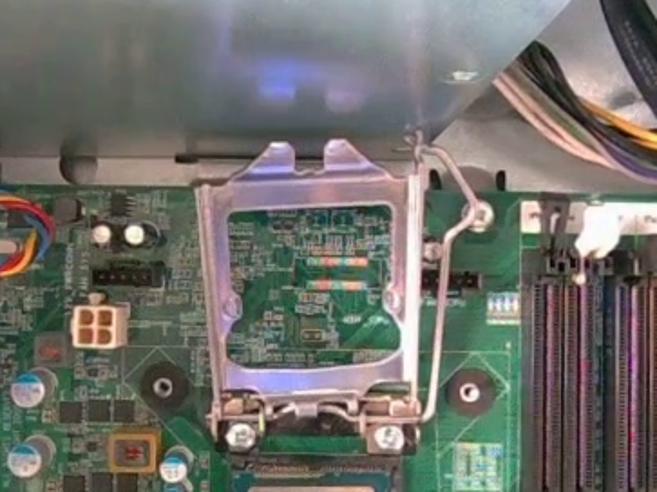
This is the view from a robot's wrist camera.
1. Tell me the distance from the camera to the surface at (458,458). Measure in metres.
0.177 metres
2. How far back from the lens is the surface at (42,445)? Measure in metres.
0.169 metres
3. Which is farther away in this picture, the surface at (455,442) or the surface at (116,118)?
The surface at (455,442)
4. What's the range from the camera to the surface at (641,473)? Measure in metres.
0.173 metres
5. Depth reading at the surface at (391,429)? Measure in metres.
0.174 metres
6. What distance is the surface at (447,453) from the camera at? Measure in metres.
0.177 metres
